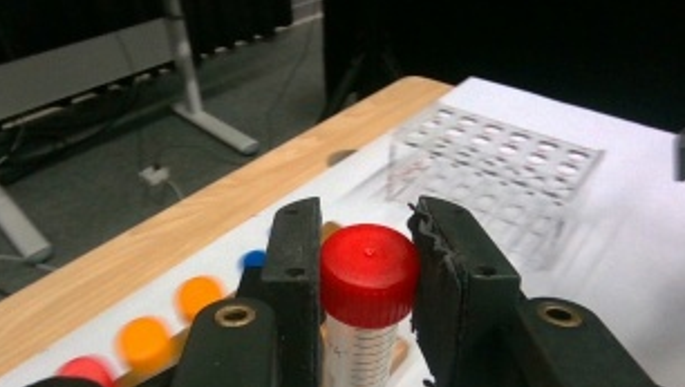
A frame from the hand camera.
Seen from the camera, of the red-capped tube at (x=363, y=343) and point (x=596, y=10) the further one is point (x=596, y=10).
